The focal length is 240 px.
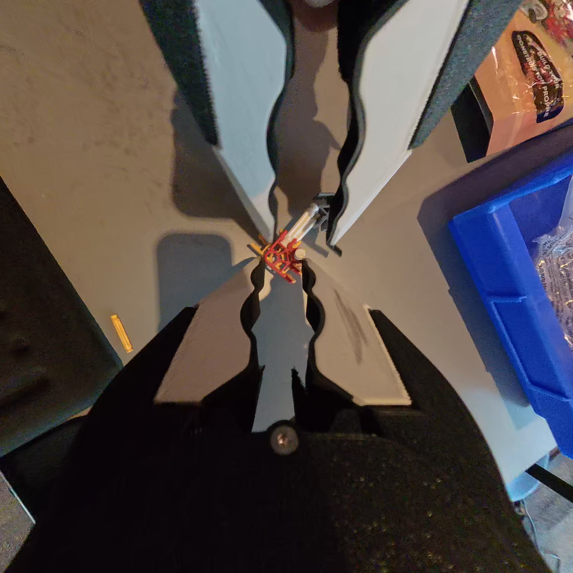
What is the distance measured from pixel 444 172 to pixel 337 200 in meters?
0.136

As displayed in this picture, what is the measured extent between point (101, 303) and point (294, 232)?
13.0 cm

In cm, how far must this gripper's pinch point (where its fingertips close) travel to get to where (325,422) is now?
11.5

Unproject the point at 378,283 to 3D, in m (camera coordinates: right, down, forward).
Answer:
(0.072, -0.002, 0.187)

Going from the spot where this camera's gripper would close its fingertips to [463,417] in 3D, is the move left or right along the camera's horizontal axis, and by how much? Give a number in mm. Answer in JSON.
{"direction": "right", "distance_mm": 44}

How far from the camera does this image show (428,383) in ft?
0.221

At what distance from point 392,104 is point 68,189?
0.183 metres

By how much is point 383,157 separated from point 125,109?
16.5 cm

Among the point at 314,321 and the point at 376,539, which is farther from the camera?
the point at 314,321

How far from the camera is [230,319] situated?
0.292 feet

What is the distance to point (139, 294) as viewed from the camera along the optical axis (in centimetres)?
15.7

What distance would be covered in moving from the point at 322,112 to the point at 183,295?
16.5 cm

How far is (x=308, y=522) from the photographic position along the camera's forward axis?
4.1 cm

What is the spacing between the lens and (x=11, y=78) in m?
0.142

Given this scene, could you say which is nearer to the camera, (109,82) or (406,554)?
(406,554)

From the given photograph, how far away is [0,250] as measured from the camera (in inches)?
5.00

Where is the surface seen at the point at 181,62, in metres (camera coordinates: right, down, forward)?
(-0.031, -0.066, 0.071)

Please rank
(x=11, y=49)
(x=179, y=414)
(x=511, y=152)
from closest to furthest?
(x=179, y=414) → (x=11, y=49) → (x=511, y=152)

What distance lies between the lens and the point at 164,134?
158mm

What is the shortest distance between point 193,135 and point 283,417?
20.6cm

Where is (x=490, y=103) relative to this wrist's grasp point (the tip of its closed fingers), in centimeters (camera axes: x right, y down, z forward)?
(14.6, -11.6, 2.0)

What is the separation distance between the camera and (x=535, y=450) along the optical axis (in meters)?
0.215

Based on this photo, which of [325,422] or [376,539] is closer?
[376,539]

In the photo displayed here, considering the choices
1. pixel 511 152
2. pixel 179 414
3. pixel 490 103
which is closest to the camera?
pixel 179 414

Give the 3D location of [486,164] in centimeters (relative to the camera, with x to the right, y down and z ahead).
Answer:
(16.8, -10.2, 20.2)

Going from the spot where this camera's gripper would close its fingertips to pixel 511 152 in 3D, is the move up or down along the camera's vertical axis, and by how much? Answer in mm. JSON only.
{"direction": "up", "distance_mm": 100}

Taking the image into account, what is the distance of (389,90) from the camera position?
76 millimetres
